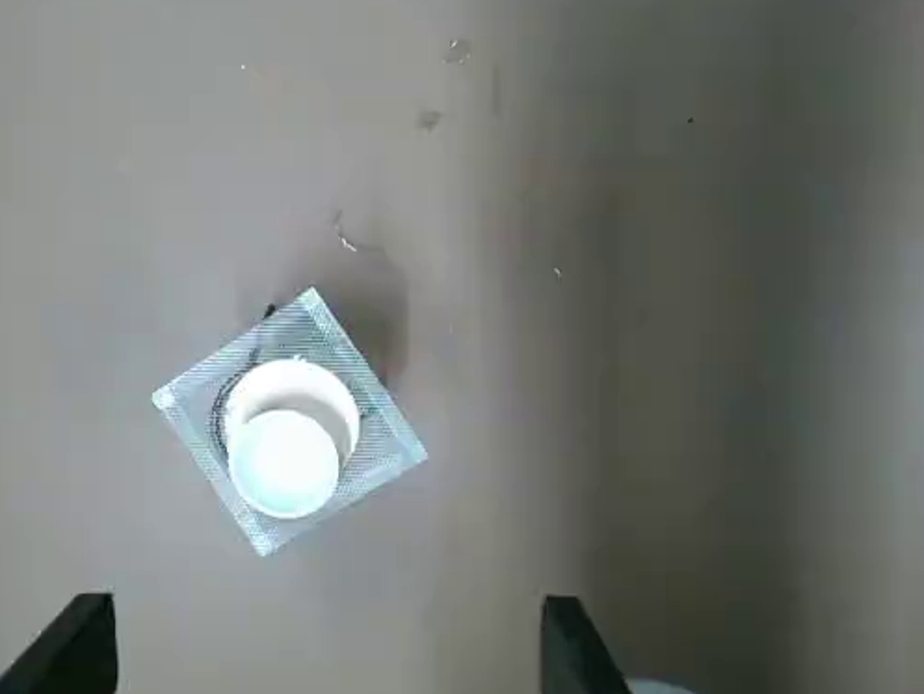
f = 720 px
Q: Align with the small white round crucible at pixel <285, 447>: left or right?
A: Left
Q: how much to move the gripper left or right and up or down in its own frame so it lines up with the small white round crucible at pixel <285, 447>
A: Left 4.7 cm, down 2.8 cm
